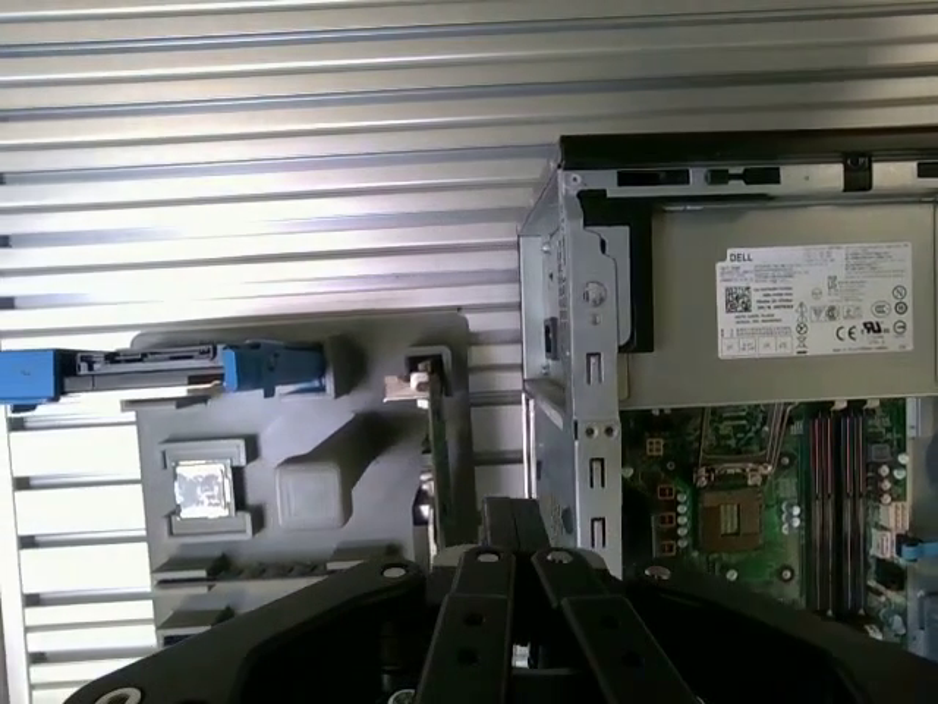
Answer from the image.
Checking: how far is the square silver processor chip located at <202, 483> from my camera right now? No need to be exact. 36 cm
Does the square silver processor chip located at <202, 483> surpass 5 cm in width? no
